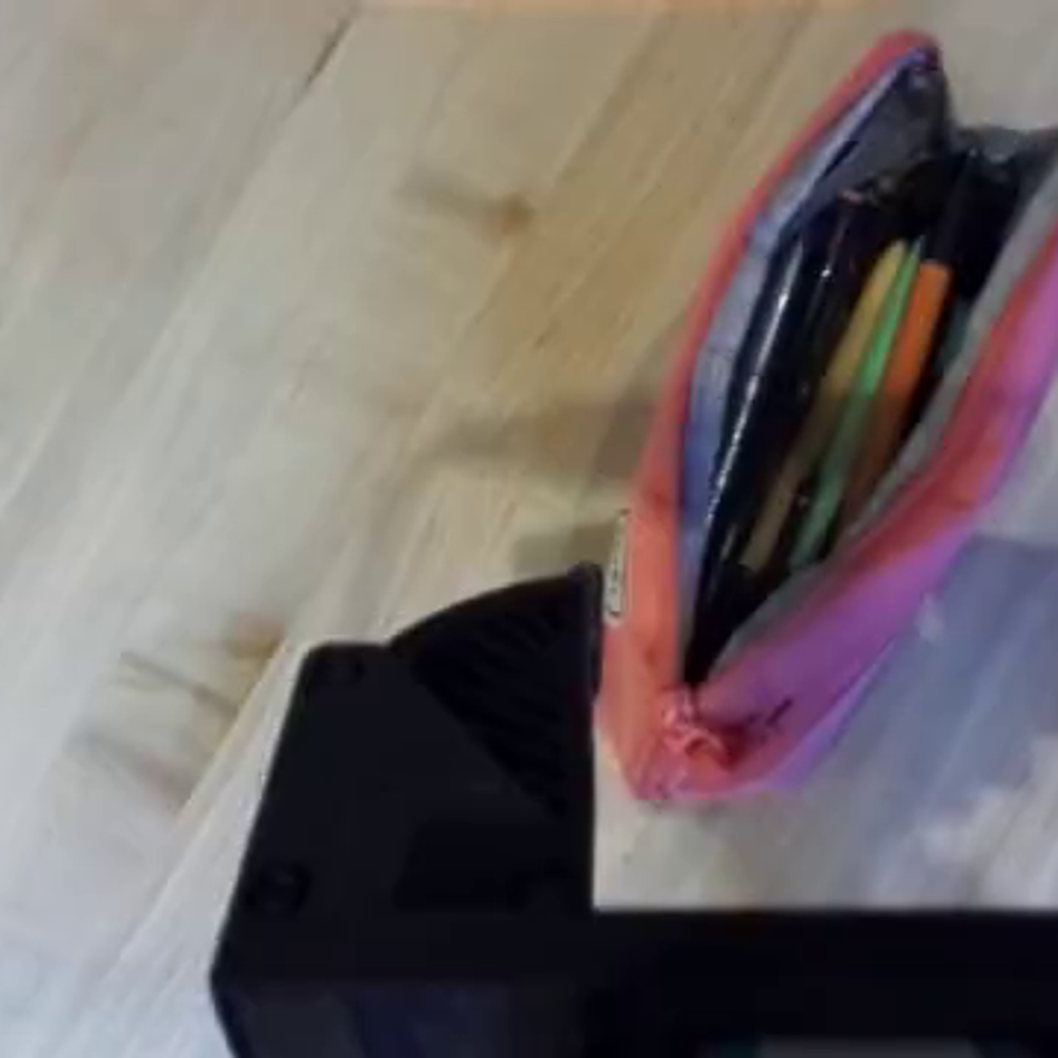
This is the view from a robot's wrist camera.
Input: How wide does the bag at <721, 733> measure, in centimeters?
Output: 8.8 cm
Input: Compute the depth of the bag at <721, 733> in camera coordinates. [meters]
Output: 0.271 m
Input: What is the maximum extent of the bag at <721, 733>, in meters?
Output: 0.215 m
